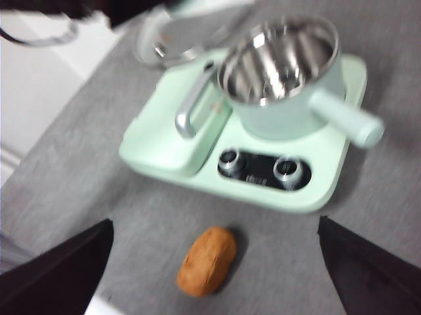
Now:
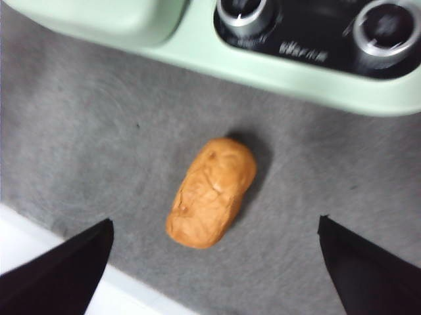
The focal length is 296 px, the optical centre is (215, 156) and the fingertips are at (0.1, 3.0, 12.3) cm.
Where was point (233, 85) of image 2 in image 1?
[228, 201]
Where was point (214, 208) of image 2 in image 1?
[205, 262]
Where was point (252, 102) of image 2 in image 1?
[239, 212]
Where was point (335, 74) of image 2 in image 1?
[271, 189]
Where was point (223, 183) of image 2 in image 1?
[213, 246]
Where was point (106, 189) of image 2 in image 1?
[144, 267]
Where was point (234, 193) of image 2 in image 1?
[218, 253]
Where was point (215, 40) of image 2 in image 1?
[217, 175]
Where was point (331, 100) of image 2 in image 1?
[270, 202]
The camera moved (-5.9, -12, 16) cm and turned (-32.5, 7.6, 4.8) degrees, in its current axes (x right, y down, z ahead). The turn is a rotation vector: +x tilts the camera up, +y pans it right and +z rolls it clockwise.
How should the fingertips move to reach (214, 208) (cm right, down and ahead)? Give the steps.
Match in image 1: (205, 262)
Lens distortion: small
Without the rotation = (205, 262) rotated by (32.5, -7.6, -4.8) degrees = (167, 91)
Parallax in y = 91 - 208 = -117 px
Pixels from centre = 91 - 156 = -65 px
Depth = (focal length × move down - pixels from centre × move ahead) / parallax = (296 × (-12) - (-65) × 16) / (-117) = (-3552 - (-1040)) / (-117) = -2512 / (-117) = 21.5 cm
Right of the camera = (x - centre x) × depth / focal length = (214 - 215) × 21.5 / 296 = -0.1 cm
Down from the camera = (y - centre y) × depth / focal length = (208 - 156) × 21.5 / 296 = 3.8 cm
From the fingertips = (right, down, depth) - fingertips = (-0.1, 3.8, 21.5) - (0.1, 3.0, 12.3) = (-0.2, 0.8, 9.2) cm
Would the fingertips close on that exact spot? no
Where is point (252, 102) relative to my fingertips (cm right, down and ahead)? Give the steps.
Match in image 1: (239, 212)
Lens distortion: small
Without the rotation = (239, 212) rotated by (32.5, -7.6, -4.8) degrees = (196, 37)
Parallax in y = 37 - 102 = -65 px
Pixels from centre = 37 - 156 = -119 px
Depth = (focal length × move down - pixels from centre × move ahead) / parallax = (296 × (-12) - (-119) × 16) / (-65) = (-3552 - (-1904)) / (-65) = -1648 / (-65) = 25.4 cm
Right of the camera = (x - centre x) × depth / focal length = (252 - 215) × 25.4 / 296 = 3.2 cm
Down from the camera = (y - centre y) × depth / focal length = (102 - 156) × 25.4 / 296 = -4.6 cm
From the fingertips = (right, down, depth) - fingertips = (3.2, -4.6, 25.4) - (0.1, 3.0, 12.3) = (3.1, -7.6, 13.1) cm
Would the fingertips close on that exact spot? no
